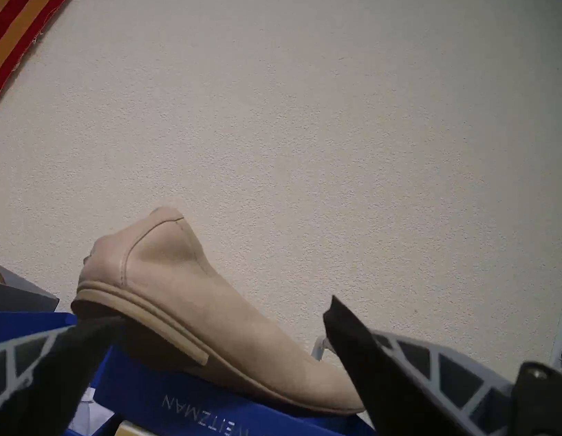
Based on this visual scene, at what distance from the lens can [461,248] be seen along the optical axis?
1.855ft

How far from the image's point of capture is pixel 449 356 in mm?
78

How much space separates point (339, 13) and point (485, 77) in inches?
12.22

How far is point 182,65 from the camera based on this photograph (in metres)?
0.574

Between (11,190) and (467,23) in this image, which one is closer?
(11,190)

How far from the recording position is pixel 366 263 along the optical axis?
53.7cm

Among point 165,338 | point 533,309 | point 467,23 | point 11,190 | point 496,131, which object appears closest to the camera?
point 165,338

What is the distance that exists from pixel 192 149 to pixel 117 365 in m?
0.439

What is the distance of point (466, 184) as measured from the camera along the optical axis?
59.3 centimetres

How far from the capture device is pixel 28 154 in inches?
19.68

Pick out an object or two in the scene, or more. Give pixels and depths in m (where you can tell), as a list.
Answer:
- blue lid (238,423): 0.147 m
- flat (168,271)

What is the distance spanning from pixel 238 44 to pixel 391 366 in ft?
2.076

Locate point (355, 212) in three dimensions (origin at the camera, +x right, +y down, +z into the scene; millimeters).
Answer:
(121, -10, 554)

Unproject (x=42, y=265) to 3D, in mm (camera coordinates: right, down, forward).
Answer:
(-377, 73, 465)

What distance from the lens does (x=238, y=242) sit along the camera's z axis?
1.697 ft

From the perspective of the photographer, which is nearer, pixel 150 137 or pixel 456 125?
pixel 150 137

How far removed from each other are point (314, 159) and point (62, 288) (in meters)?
0.458

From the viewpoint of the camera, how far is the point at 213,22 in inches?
23.70
